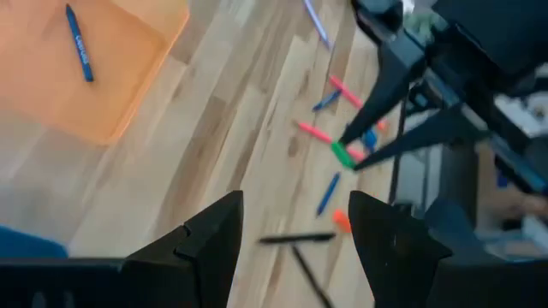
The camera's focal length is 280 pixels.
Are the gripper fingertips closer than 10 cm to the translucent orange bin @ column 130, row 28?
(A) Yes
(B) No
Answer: (B)
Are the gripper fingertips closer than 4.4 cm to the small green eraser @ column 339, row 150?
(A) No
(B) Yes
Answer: (A)
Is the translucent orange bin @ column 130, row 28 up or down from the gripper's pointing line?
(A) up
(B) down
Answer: (A)
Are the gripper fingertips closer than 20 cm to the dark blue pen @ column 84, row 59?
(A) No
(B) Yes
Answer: (A)
